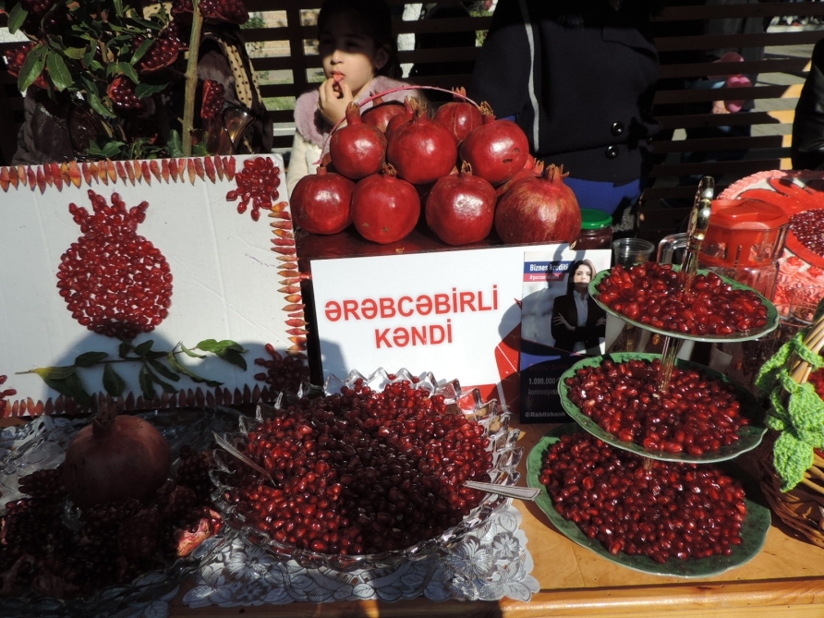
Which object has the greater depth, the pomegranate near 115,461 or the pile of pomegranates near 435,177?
pile of pomegranates
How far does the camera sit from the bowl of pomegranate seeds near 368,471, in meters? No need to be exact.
0.79
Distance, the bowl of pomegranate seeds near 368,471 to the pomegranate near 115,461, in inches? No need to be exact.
10
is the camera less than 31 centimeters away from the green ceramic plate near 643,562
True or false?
False
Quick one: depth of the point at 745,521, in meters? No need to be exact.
0.81
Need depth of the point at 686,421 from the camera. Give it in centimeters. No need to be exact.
78
